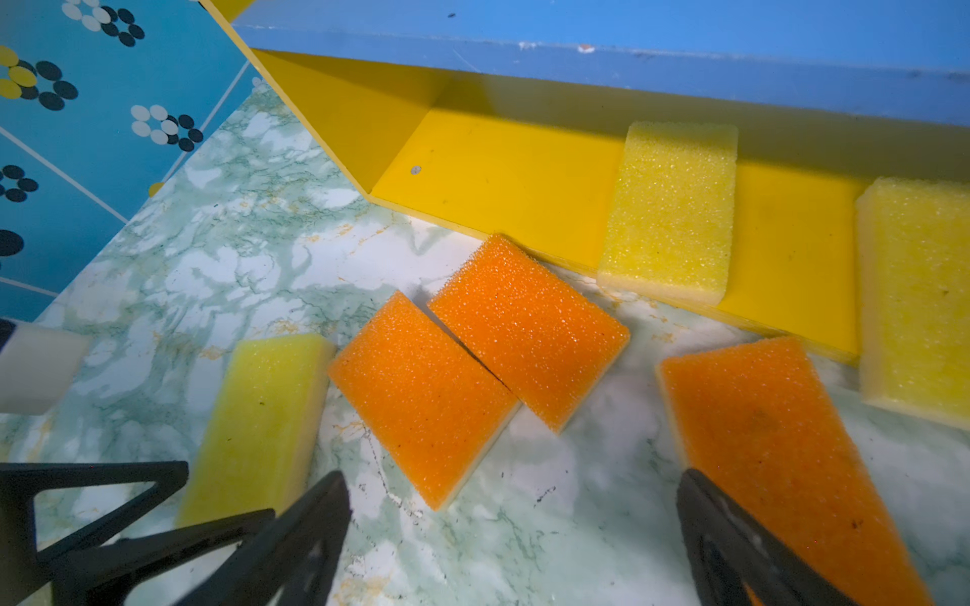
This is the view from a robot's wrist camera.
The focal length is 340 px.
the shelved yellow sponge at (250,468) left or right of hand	left
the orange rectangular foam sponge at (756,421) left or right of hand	right
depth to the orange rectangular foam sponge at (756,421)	16.2 cm
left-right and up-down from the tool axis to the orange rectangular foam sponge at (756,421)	right: 12.1 cm; down: 3.4 cm
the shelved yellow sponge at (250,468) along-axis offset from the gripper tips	8.2 cm
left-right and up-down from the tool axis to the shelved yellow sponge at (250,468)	left: 15.8 cm; down: 9.7 cm
